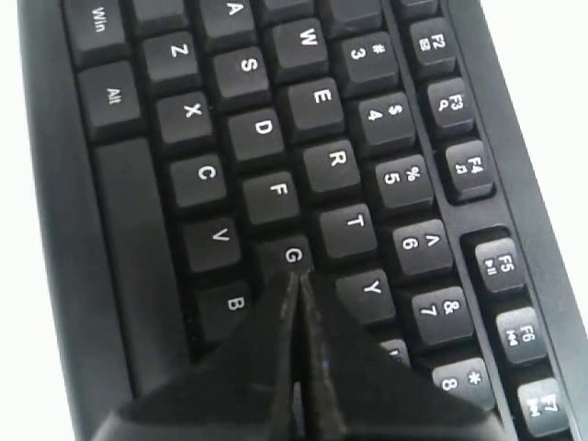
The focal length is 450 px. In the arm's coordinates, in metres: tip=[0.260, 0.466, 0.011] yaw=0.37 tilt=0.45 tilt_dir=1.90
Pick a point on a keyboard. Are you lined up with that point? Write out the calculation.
Keyboard: at (223, 146)
Spot straight below the gripper: (298, 326)
Gap right in the picture ≈ -0.022 m
Gap up in the picture ≈ 0.050 m
Picture right, in the arm's axes = (cos(yaw), sin(yaw)) = (cos(0.37), sin(0.37)) = (0.932, 0.362)
Picture up, in the arm's axes = (-sin(yaw), cos(yaw)) = (-0.362, 0.932)
Move = gap right * picture right + gap up * picture up = -0.022 * (0.932, 0.362) + 0.050 * (-0.362, 0.932) = (-0.039, 0.039) m
Target = tip + move = (0.260, 0.466) + (-0.039, 0.039) = (0.221, 0.505) m
Distance to move = sqrt((-0.039)^2 + 0.039^2) = 0.055 m
Lined up (within 0.02 m)? 0.055 >= 0.02, so no
